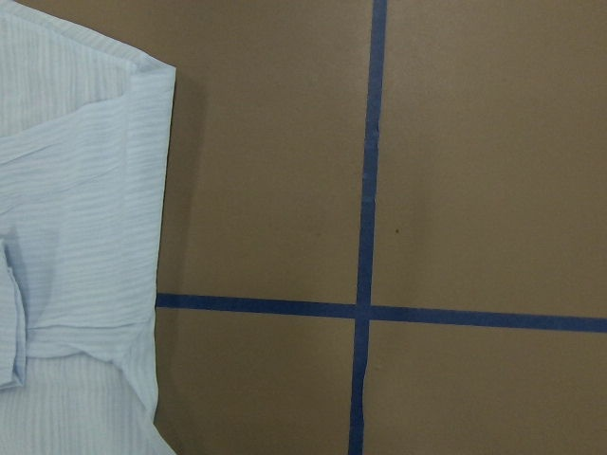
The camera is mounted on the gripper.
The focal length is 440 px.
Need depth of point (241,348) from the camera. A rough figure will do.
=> 30cm
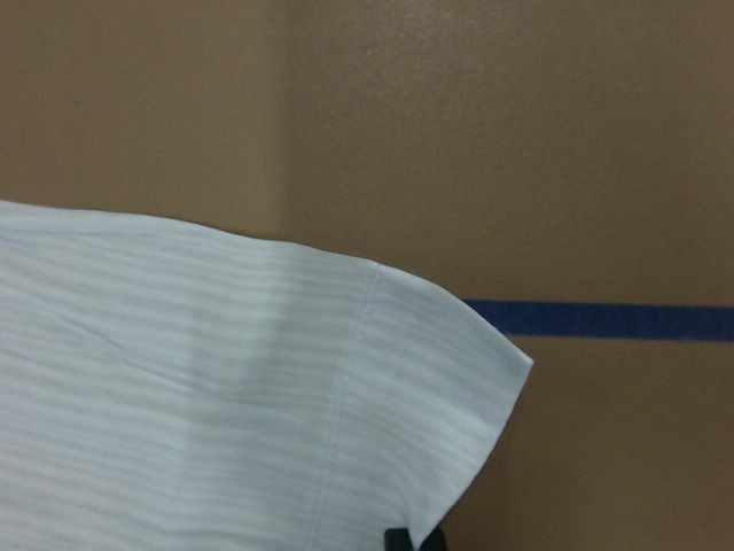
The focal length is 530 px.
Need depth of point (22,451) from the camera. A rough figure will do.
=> 16cm
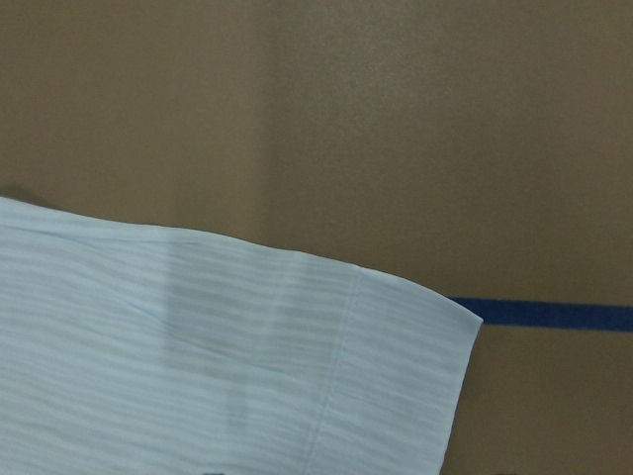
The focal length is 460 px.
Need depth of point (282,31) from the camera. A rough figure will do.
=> 19cm
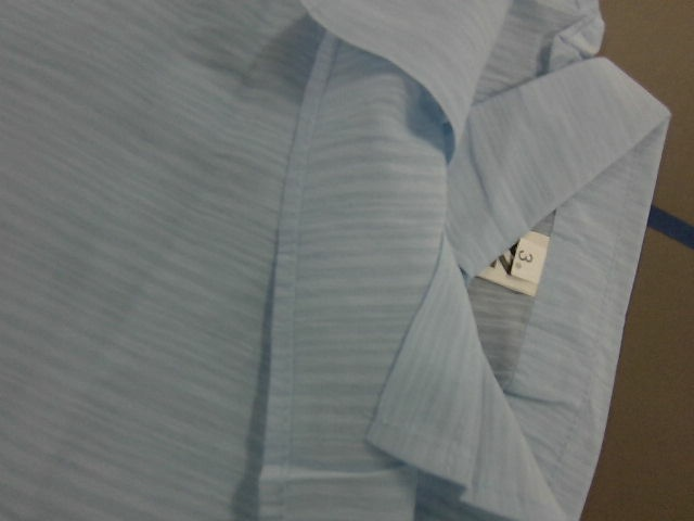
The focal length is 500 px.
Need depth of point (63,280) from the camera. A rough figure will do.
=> 15cm
